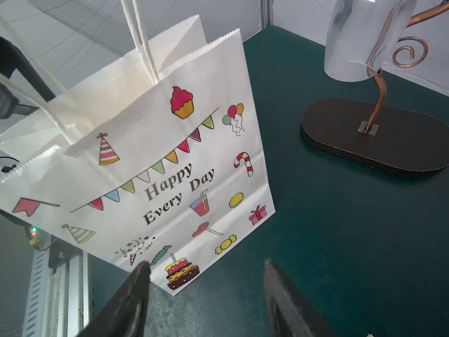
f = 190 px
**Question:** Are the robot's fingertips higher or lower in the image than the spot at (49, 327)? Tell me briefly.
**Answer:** In the image, the robot's fingertips appear higher than the spot at (49, 327).

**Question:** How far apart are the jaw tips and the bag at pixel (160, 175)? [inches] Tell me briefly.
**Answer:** Around 4.1 in to the bag at pixel (160, 175).

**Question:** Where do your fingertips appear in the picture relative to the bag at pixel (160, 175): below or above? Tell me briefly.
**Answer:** In the picture, the fingertips are below the bag at pixel (160, 175).

